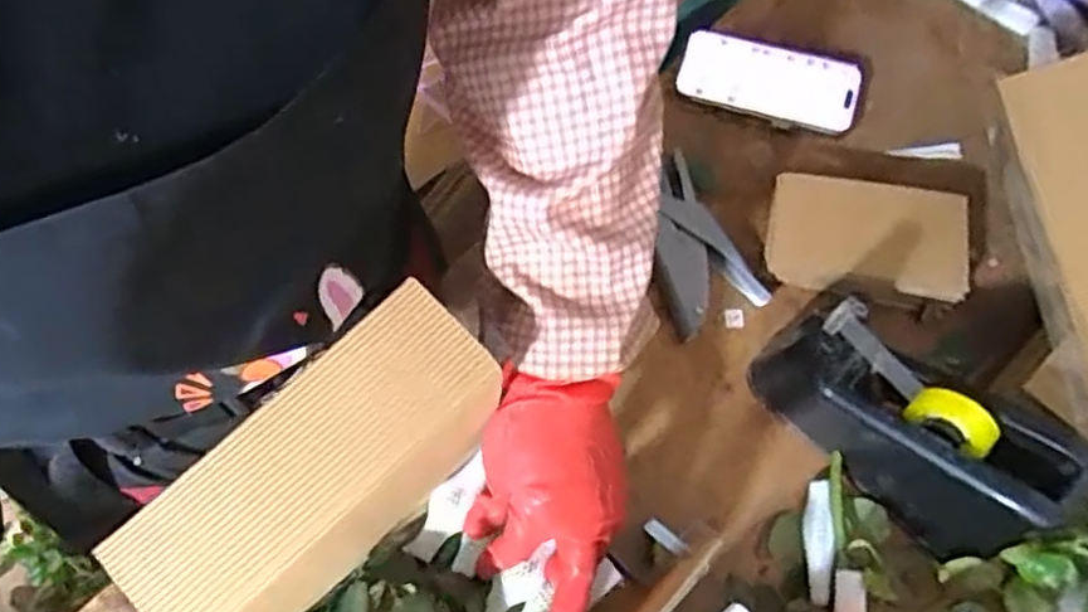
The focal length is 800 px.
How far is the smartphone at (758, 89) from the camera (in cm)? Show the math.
Edges: (679, 63), (861, 101)
Physical size parallel to the image plane ≈ 15.3 cm
Size in pixels = √((861 - 679)² + (101 - 63)²) = 186 px
Distance from the camera = focal length × physical size / size in pixels = 800 × 15.3 / 186 = 65.8 cm
